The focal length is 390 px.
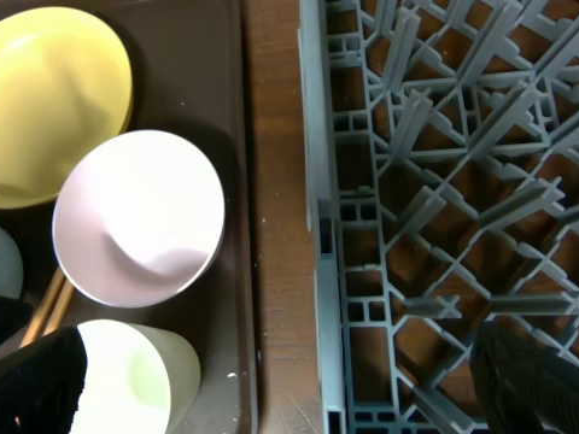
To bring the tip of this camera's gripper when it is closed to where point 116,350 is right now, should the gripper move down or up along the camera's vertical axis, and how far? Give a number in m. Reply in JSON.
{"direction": "down", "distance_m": 0.047}

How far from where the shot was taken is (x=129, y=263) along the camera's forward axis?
11.33 inches

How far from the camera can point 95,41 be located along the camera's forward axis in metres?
0.325

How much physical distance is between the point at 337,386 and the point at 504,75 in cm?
24.6

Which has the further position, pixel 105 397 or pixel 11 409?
pixel 105 397

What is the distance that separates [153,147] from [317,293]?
16.1 cm

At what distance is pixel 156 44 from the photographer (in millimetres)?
334

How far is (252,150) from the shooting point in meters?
0.305

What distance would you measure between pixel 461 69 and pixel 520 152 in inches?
2.77

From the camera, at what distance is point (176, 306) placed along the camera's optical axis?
282 mm

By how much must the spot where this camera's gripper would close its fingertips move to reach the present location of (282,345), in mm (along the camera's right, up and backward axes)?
(0, -54, -175)

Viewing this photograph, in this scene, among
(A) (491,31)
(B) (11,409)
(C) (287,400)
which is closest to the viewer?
(B) (11,409)

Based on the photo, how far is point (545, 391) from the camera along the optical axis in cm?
6.7

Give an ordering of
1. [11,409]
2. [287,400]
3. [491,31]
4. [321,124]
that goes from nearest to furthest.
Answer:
[11,409] → [321,124] → [491,31] → [287,400]

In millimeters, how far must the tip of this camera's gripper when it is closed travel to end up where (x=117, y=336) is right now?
154

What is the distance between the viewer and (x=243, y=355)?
10.59 inches

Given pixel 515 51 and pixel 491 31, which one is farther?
pixel 515 51

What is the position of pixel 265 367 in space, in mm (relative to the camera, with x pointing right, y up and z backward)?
(-16, -103, -268)

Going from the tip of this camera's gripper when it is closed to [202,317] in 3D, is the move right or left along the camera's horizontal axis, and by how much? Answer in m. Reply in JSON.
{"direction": "left", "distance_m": 0.058}

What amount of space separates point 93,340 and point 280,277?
12.7 centimetres

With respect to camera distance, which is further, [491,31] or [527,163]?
[527,163]

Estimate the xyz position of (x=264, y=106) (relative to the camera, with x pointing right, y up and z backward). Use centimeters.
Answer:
(-2.0, 8.8, -31.2)

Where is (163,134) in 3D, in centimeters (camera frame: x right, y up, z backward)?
(-8.5, 5.6, -25.9)

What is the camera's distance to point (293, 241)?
28.6 centimetres

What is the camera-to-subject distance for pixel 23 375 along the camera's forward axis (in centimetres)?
7.3

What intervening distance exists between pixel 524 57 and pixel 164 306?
32.0cm

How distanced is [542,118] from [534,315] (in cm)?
13.1
